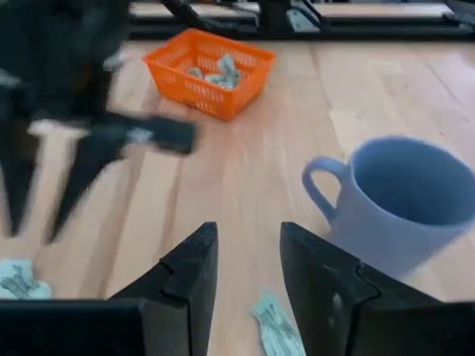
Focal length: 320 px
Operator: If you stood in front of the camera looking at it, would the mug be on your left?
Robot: Yes.
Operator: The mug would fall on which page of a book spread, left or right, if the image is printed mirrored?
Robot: Left.
